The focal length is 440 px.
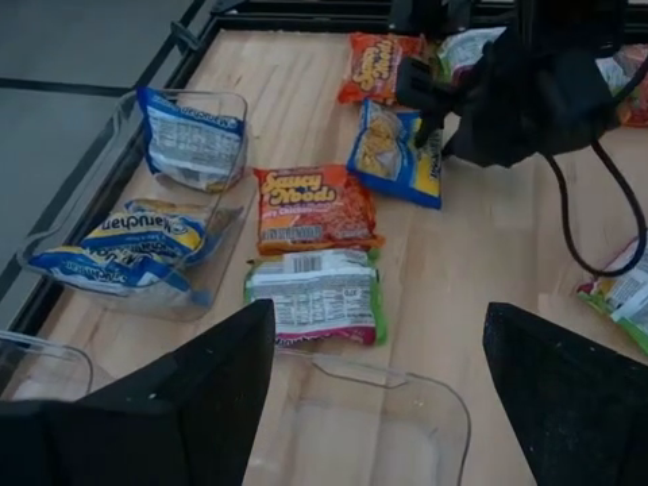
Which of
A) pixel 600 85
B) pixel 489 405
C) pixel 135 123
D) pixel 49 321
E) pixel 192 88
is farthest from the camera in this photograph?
pixel 192 88

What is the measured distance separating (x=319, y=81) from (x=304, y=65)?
0.172ft

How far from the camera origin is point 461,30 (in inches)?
26.65

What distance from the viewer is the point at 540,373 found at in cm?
7.9

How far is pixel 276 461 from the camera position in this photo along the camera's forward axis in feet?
1.29

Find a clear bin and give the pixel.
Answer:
(174, 196)

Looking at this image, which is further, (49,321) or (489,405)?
(49,321)

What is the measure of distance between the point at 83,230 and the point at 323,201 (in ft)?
1.01

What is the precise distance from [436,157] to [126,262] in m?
0.36

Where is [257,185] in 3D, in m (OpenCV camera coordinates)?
(-0.086, -0.074, 0.575)

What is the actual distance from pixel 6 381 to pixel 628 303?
630 mm

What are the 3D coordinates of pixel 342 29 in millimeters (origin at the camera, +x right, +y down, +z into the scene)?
(32, -366, 747)

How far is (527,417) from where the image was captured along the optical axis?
3.29 inches

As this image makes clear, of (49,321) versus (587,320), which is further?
(49,321)

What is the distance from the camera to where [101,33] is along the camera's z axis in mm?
2759

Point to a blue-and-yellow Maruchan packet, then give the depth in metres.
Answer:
(392, 149), 0.521 metres

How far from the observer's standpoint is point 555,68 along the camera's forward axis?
0.34 m

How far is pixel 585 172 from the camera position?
0.52 meters

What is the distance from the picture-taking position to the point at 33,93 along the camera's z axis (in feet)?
8.16
